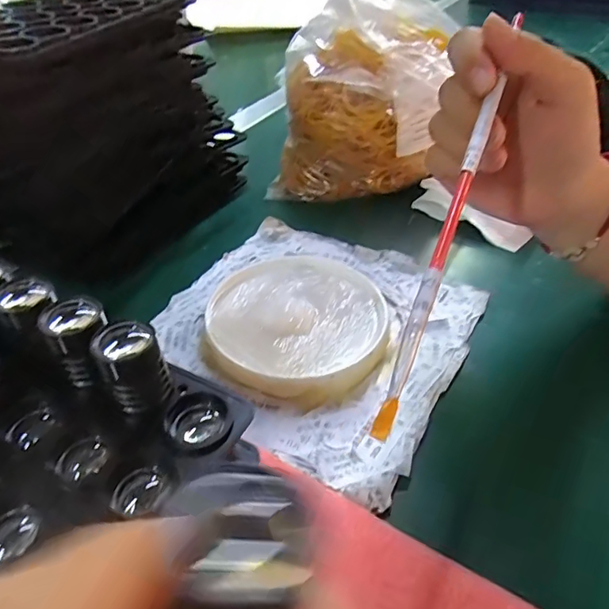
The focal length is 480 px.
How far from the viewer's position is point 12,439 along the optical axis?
0.177 metres

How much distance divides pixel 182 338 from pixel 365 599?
0.195 meters

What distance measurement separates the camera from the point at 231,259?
39.2 cm

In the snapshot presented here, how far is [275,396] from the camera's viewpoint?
0.284 meters

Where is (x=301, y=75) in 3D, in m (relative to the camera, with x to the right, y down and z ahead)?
(-0.002, -0.193, 0.421)

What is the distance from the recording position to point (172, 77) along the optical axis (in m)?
0.381

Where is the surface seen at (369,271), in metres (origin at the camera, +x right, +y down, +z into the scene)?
(0.052, -0.025, 0.383)

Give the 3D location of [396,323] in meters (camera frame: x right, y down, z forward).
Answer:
(0.065, 0.014, 0.341)

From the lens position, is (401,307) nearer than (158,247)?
Yes

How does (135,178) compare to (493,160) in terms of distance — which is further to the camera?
(135,178)

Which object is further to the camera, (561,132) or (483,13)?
(483,13)

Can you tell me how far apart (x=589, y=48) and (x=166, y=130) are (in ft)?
2.683

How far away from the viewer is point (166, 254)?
0.431 m

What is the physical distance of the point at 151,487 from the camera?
0.167 meters

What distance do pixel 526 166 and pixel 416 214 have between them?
19.4cm

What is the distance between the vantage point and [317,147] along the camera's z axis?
441 millimetres

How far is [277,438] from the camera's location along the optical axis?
26.7 centimetres

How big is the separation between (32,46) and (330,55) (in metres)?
0.240

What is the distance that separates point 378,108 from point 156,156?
0.186 metres

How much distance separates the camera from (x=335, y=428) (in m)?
0.270

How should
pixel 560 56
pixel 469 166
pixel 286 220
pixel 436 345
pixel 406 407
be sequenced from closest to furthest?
1. pixel 469 166
2. pixel 560 56
3. pixel 406 407
4. pixel 436 345
5. pixel 286 220

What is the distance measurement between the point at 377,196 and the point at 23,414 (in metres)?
0.360

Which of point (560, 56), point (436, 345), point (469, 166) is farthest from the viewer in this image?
point (436, 345)
